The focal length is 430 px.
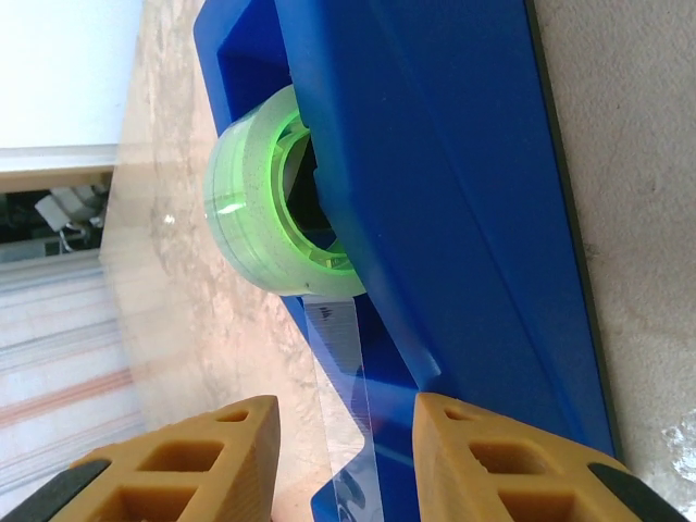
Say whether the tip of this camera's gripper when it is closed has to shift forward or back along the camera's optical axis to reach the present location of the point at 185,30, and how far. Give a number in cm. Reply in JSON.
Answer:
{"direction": "forward", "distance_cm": 19.3}

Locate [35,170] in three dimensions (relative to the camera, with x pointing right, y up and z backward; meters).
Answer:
(-0.472, 0.134, -0.646)

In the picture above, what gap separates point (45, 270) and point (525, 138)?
961 millimetres

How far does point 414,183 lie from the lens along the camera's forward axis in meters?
0.079

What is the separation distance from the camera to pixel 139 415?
2.757ft

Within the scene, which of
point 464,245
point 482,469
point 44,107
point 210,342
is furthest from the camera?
point 44,107

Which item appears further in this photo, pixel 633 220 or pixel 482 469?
pixel 633 220

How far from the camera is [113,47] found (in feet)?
1.580

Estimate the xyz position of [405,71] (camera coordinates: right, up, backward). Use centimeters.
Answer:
(1.1, 3.4, -7.8)

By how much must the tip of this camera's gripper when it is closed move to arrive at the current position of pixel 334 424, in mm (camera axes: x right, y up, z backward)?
(-3, -3, -1)

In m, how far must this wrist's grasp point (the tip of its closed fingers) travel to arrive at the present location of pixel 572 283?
0.061

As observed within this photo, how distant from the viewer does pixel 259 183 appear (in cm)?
7.8

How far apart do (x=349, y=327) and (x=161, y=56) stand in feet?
1.088

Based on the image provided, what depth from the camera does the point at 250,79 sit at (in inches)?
4.15

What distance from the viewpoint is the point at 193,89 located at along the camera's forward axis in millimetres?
297

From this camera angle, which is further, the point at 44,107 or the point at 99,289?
the point at 99,289

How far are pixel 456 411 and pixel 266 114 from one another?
6.6cm

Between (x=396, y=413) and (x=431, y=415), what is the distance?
0.089 ft

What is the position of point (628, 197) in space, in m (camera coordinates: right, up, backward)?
(0.066, 0.014, -0.099)

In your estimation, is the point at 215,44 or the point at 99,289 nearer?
the point at 215,44

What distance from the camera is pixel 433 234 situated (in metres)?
0.081

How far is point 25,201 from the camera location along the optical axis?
3257 mm

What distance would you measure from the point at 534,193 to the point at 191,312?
368 millimetres

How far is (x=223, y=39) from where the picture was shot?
0.325ft

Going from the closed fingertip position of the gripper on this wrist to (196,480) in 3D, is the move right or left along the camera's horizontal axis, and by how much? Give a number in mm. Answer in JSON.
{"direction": "left", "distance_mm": 22}

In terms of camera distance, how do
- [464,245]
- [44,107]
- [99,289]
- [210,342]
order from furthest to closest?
[99,289], [44,107], [210,342], [464,245]
